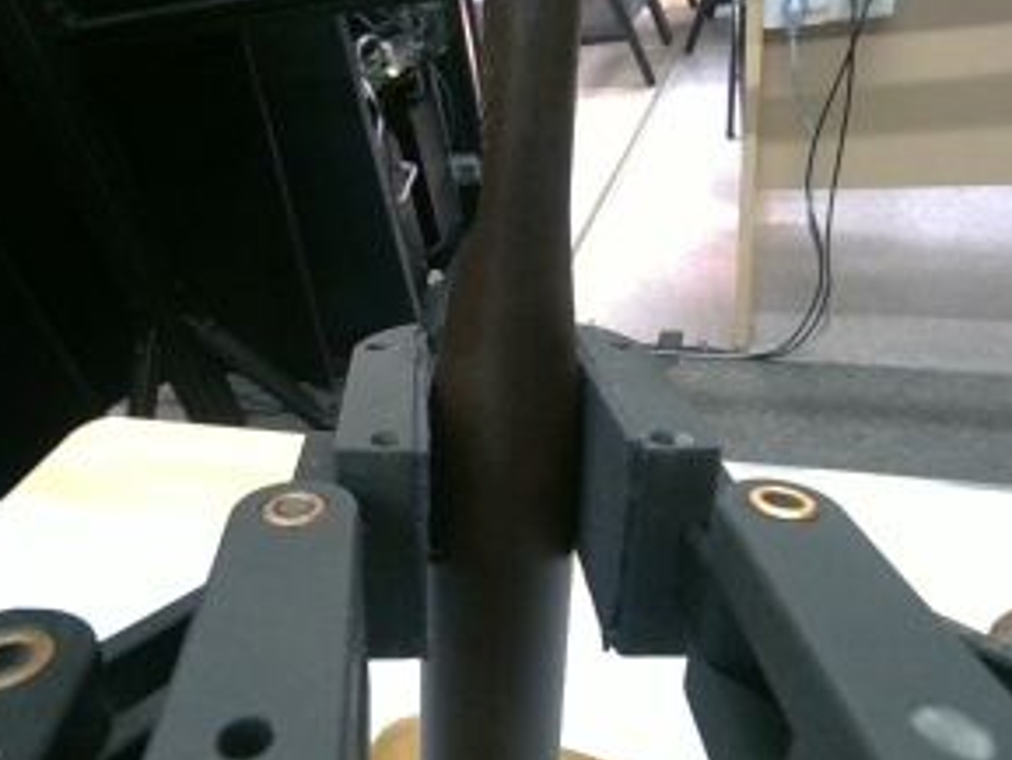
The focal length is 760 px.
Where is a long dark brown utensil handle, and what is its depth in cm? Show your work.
Pixel: (506, 253)
Endpoints: (431, 407), (578, 412)
Size in pixels = sqrt((578 - 431)^2 + (412 - 407)^2) = 147 px
Physical size: about 1.8 cm
Distance from the camera = focal length * physical size / size in pixels = 760 * 1.8 / 147 = 9.3 cm
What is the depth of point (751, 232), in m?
1.347
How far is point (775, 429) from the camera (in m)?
1.320
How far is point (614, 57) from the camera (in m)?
3.127
